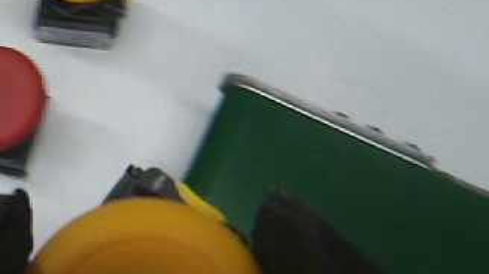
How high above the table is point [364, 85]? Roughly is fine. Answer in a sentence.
Point [364, 85] is 0 mm above the table.
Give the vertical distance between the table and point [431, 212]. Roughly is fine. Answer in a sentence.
Measured up from the table, point [431, 212] is at 69 mm.
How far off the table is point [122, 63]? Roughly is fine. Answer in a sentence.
Relative to the table, the height of point [122, 63] is 0 mm.
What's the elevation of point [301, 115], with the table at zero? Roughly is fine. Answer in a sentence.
Point [301, 115] is 71 mm above the table.
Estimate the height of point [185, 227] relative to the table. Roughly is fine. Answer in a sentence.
Measured up from the table, point [185, 227] is at 214 mm.
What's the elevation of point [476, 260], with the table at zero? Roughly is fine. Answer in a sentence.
Relative to the table, the height of point [476, 260] is 69 mm.
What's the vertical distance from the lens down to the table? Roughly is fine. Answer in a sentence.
The lens's height over the table is 325 mm.
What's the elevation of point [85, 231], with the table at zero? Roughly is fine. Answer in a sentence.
Point [85, 231] is 212 mm above the table.
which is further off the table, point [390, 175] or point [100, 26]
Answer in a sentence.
The one that's higher is point [390, 175].
